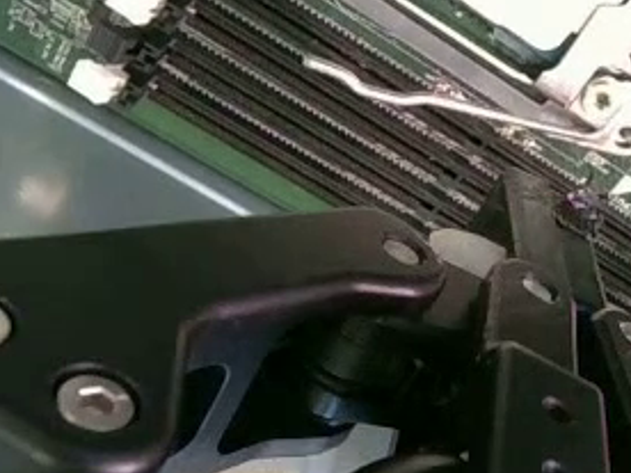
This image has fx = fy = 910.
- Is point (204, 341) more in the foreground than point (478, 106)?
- yes
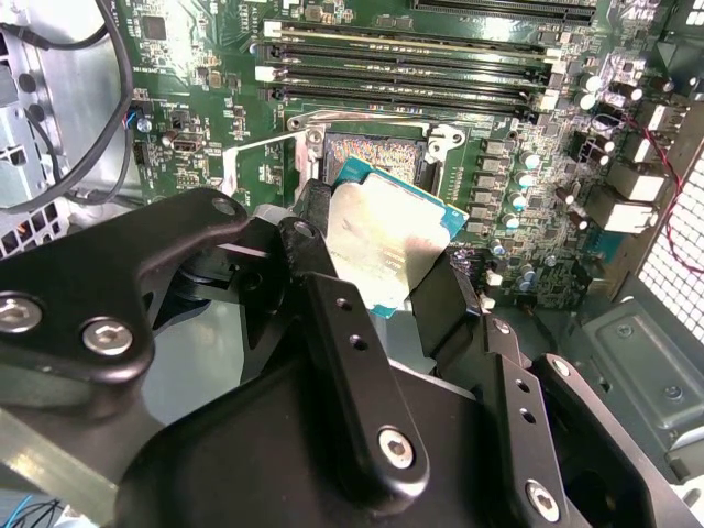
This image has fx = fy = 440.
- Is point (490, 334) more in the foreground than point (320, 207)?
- yes
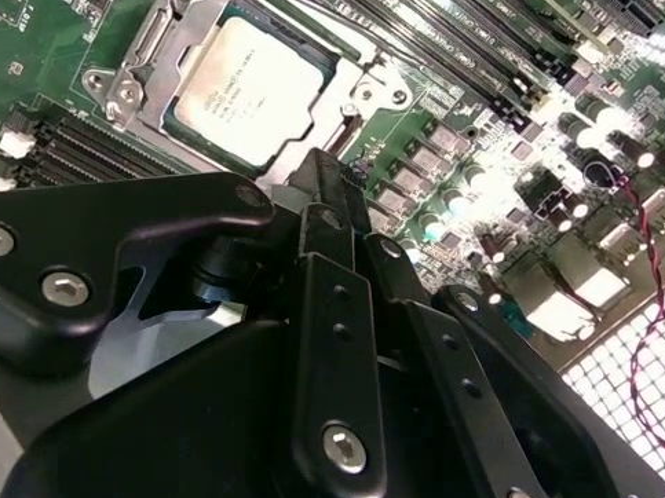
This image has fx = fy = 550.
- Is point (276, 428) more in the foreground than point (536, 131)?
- yes
